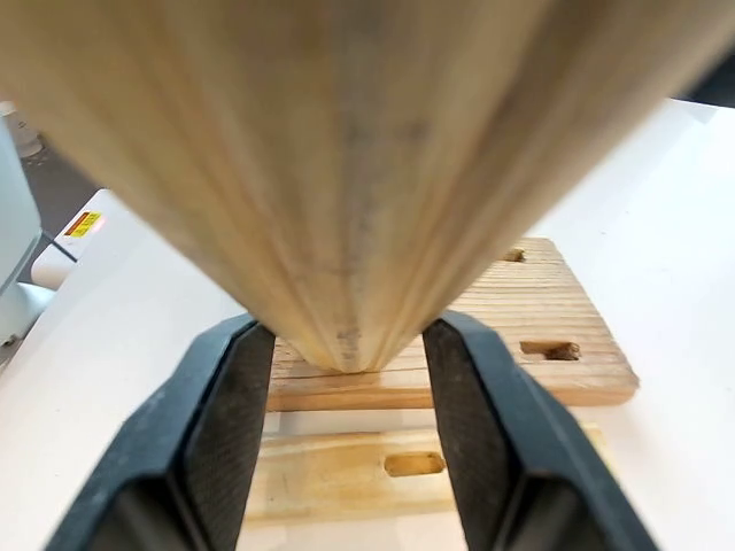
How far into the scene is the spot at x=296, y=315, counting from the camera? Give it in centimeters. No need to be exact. 7 centimeters
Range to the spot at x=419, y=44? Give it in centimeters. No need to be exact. 4 centimeters
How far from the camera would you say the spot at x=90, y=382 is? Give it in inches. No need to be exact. 8 inches
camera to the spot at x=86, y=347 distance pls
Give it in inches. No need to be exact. 9 inches
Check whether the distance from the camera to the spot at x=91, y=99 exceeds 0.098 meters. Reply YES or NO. NO
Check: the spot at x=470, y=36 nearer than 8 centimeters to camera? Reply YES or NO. YES
